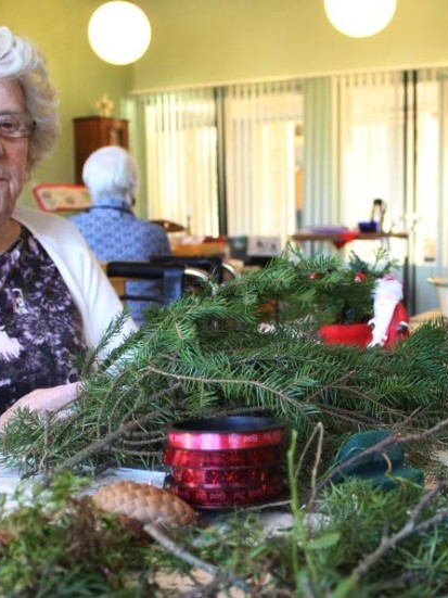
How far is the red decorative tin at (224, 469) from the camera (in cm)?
67.9
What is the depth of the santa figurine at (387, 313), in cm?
136.0
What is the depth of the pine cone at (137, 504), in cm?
62.5
